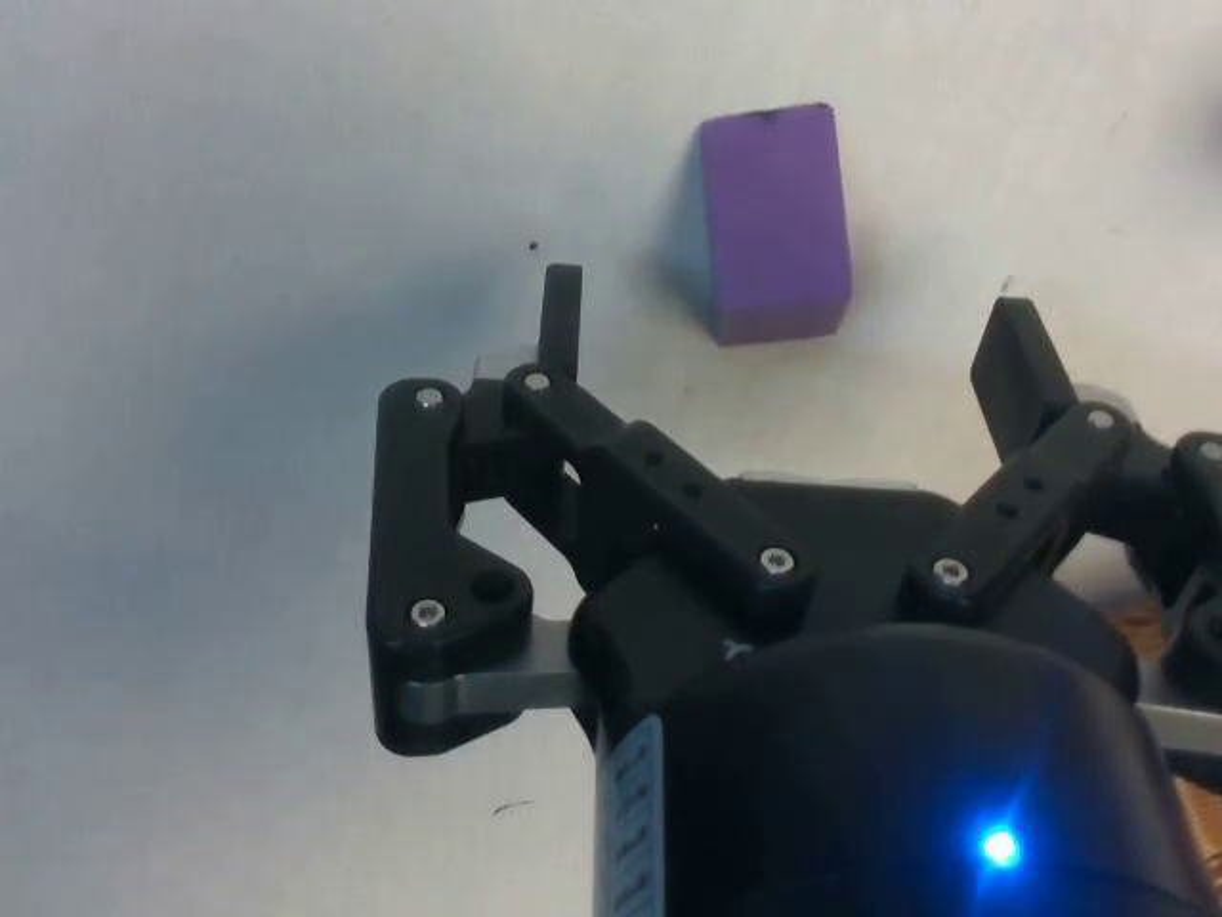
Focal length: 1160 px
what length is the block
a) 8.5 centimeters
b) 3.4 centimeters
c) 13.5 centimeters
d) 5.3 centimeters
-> d
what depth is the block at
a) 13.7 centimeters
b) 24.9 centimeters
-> b
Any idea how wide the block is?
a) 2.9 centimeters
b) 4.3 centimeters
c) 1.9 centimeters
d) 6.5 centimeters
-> a
